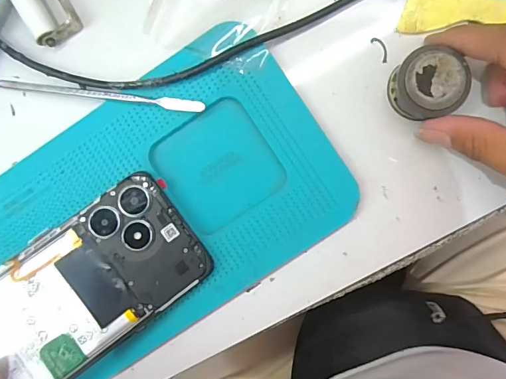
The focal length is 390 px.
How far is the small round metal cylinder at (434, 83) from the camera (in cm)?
22.1
